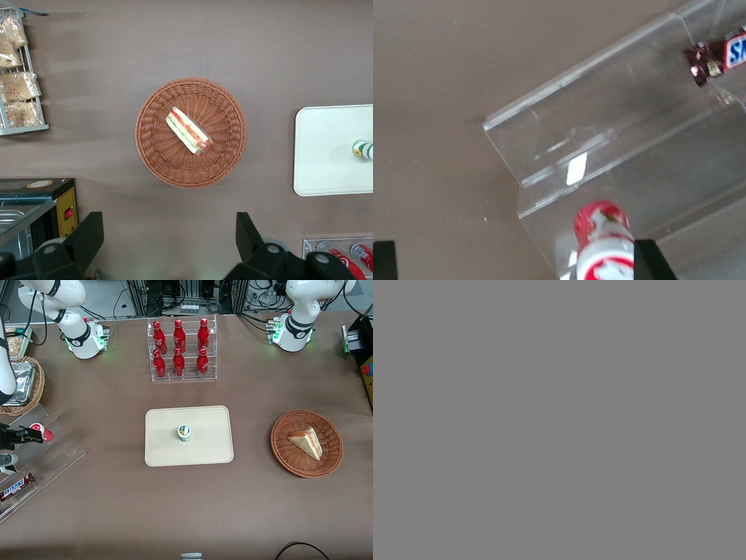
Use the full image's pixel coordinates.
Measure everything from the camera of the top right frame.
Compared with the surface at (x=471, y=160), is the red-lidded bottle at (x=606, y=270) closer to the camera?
Yes.
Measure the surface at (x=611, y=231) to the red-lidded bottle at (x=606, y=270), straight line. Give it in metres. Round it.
0.03 metres.
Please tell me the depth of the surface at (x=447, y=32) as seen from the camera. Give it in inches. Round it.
16 inches.
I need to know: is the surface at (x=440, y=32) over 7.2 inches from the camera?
Yes.
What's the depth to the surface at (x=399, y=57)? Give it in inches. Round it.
17 inches.
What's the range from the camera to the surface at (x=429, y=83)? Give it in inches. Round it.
17 inches.
